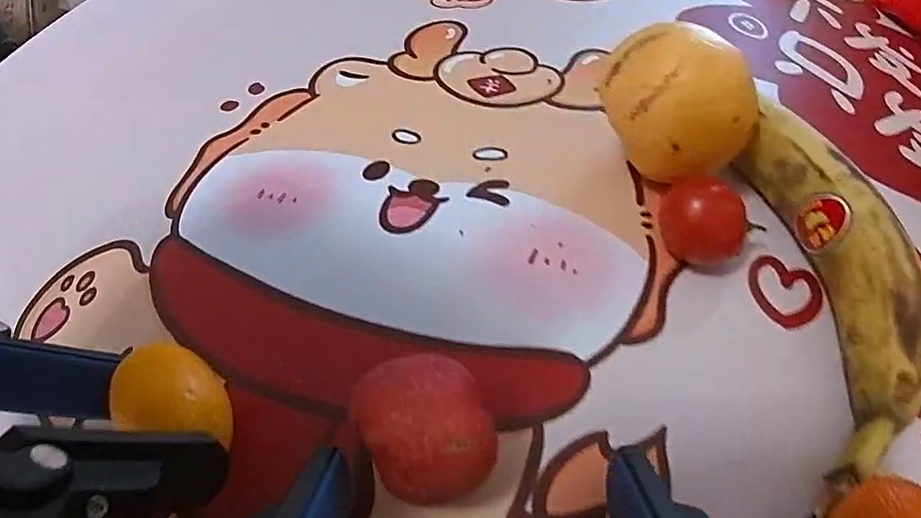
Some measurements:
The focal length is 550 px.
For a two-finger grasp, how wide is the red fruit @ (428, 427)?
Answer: Approx. 2.7 cm
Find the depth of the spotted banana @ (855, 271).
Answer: Approx. 13.8 cm
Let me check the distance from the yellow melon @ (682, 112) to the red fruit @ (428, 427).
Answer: Approx. 11.3 cm
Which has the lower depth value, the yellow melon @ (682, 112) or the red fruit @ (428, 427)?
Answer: The red fruit
